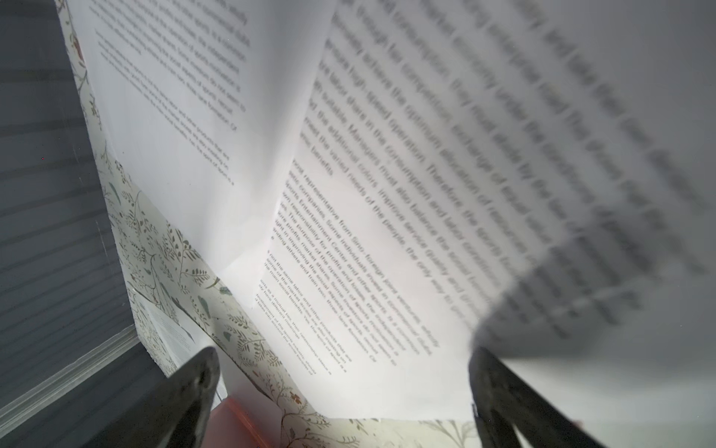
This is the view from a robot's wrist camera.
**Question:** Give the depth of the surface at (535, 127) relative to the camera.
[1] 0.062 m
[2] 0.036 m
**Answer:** [1] 0.062 m

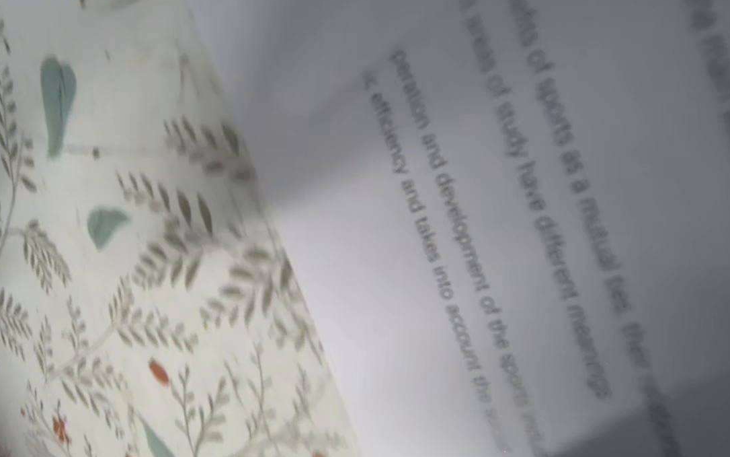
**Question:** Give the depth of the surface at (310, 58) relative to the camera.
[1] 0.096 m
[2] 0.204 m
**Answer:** [1] 0.096 m

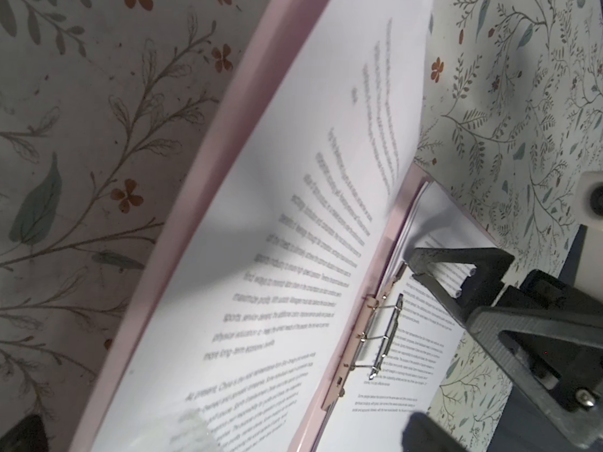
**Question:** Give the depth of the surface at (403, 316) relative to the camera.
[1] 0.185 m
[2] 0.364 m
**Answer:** [2] 0.364 m

